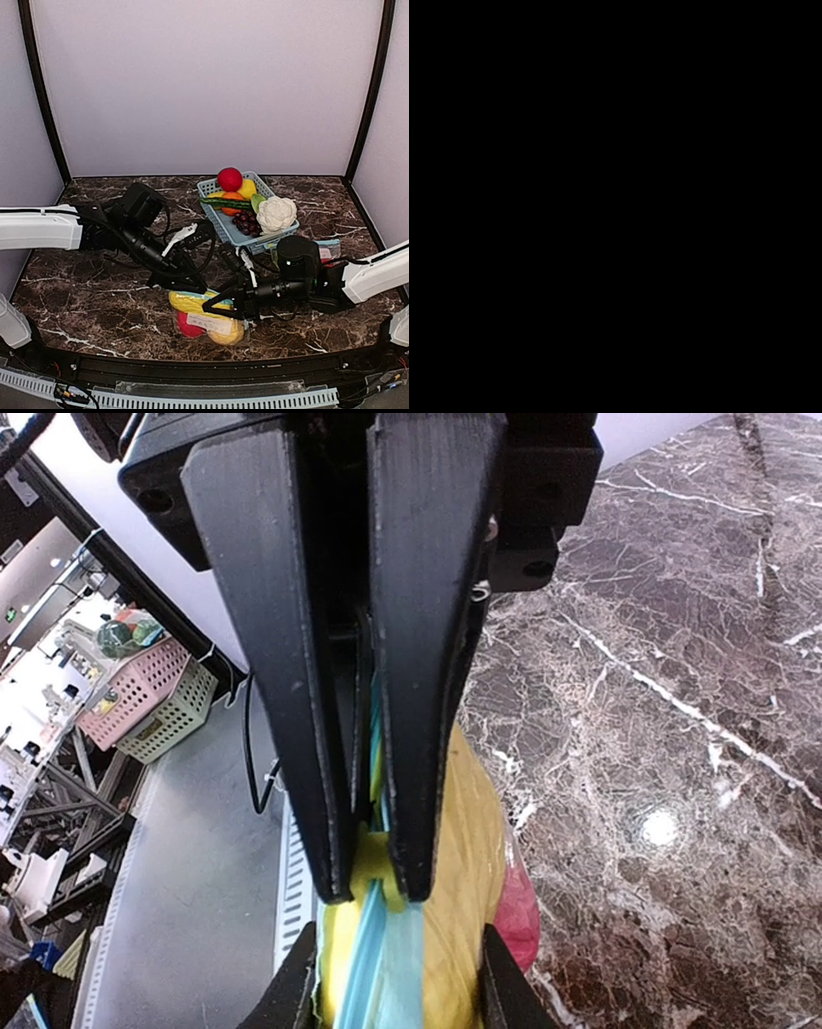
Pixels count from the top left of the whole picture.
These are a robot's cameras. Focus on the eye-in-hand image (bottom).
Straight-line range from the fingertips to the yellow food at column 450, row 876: 2.7 cm.
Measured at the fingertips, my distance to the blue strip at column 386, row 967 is 3.4 cm.
